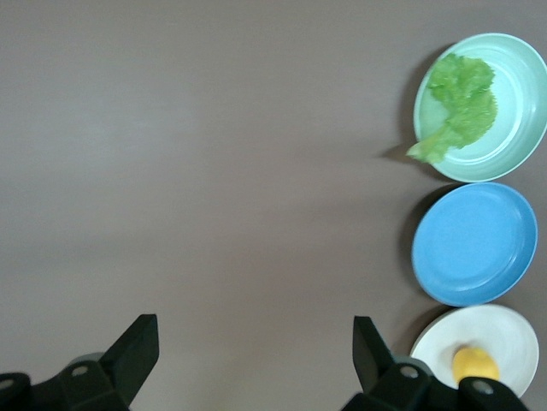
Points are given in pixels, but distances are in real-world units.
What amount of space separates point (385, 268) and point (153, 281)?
360 millimetres

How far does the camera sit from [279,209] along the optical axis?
49.0cm

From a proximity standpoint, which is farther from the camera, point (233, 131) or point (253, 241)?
point (253, 241)

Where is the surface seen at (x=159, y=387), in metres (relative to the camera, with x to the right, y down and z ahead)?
(-0.193, 0.294, 0.543)

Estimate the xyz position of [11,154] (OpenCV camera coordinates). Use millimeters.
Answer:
(-359, -74, 445)

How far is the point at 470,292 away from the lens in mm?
534

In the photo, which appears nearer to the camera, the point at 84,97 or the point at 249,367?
the point at 84,97

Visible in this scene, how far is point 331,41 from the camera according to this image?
44.3 cm

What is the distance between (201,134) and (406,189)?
31.1cm

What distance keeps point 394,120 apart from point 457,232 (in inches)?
7.96

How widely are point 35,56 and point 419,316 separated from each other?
0.67 m

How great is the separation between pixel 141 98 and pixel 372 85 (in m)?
0.32

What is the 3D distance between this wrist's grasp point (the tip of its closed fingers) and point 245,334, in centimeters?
39.5

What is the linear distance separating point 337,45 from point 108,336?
1.798ft

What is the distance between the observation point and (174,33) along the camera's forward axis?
0.43m

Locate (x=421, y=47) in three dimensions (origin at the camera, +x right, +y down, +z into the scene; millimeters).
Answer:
(201, -223, 453)

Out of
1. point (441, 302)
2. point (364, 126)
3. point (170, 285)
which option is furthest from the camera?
point (441, 302)

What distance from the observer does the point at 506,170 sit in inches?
18.80

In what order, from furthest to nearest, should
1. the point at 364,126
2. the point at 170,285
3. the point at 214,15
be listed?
the point at 170,285 → the point at 364,126 → the point at 214,15

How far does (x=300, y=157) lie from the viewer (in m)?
0.47

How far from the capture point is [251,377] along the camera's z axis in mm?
551

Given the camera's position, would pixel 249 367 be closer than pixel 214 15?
No

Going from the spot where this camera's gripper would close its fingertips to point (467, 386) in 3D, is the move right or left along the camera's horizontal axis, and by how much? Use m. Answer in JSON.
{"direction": "right", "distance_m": 0.067}

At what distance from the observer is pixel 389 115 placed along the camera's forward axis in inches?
18.54

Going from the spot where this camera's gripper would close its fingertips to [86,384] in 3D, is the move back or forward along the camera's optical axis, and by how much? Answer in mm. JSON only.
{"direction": "back", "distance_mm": 67}

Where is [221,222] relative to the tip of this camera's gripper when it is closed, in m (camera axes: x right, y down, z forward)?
(-0.069, -0.043, 0.323)

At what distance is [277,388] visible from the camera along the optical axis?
22.05 inches
